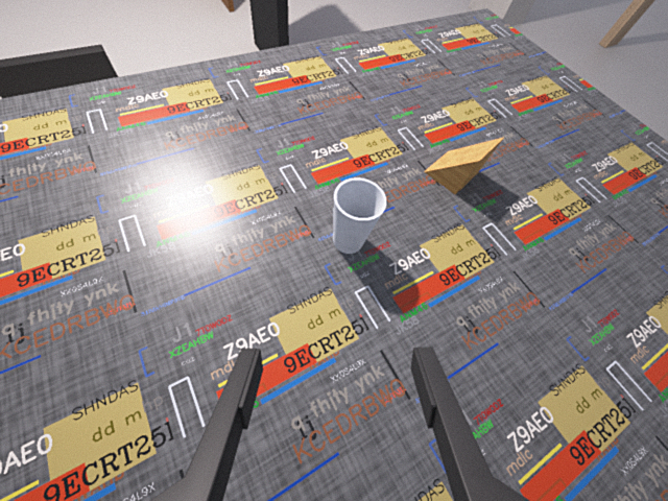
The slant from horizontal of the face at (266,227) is 0°.
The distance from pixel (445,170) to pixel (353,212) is 19.3 cm.
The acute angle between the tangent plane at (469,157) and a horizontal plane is 49°.
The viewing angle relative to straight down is 29°.
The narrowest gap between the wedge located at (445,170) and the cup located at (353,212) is 18.1 cm.
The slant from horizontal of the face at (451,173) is 90°.
